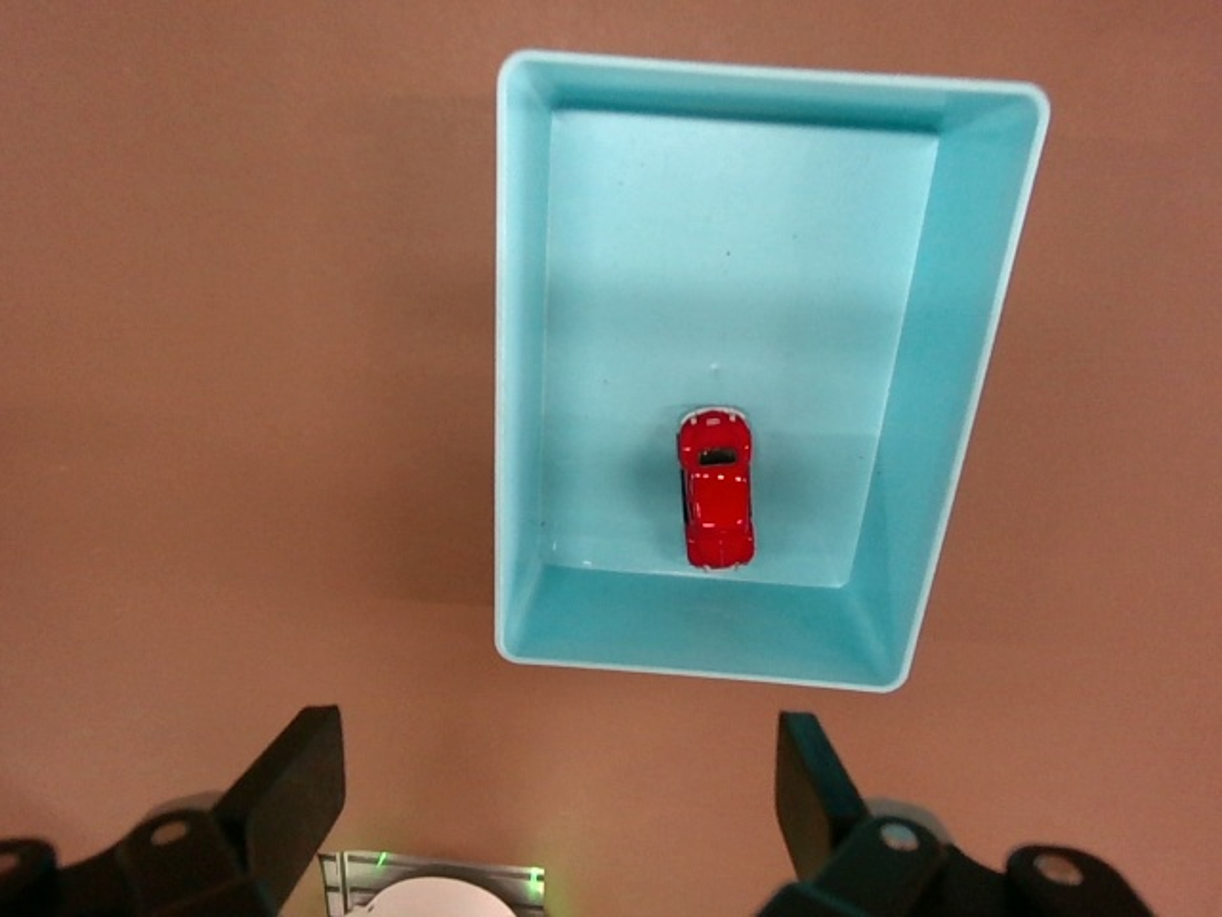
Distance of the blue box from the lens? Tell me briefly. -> Approximately 0.439 m.
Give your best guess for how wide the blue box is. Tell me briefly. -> Roughly 0.241 m.
